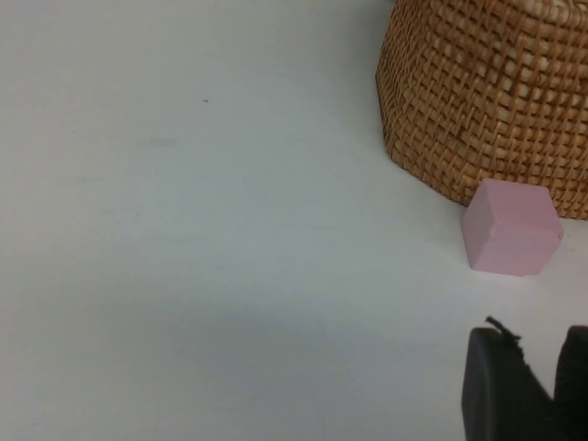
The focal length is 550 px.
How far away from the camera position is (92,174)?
289 mm

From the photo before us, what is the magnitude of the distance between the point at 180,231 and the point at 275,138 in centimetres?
9.4

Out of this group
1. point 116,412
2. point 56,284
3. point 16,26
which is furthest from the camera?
point 16,26

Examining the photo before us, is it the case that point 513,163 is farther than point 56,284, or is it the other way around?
point 513,163

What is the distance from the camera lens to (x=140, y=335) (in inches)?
9.02

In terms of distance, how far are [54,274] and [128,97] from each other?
135 millimetres

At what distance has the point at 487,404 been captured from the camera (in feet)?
0.299

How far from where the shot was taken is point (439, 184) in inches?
12.39

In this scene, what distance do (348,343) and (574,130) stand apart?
0.156 m

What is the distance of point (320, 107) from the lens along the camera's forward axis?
0.364 m

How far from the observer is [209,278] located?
0.833 ft

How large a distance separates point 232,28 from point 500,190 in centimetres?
24.3

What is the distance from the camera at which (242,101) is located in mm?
355

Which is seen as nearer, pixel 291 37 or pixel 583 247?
pixel 583 247

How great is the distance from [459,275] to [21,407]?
20.0 cm

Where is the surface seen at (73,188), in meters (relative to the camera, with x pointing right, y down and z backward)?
(-0.109, -0.016, -0.280)

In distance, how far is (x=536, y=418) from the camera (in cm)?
7.8

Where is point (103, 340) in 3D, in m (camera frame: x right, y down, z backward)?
(-0.076, 0.048, -0.225)

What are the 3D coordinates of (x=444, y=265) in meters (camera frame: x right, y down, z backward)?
(0.078, 0.023, -0.282)

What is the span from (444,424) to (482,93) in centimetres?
15.6

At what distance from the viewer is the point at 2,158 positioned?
0.287 m

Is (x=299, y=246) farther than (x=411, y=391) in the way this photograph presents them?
Yes

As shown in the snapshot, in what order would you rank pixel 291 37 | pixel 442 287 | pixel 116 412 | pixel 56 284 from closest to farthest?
pixel 116 412, pixel 56 284, pixel 442 287, pixel 291 37
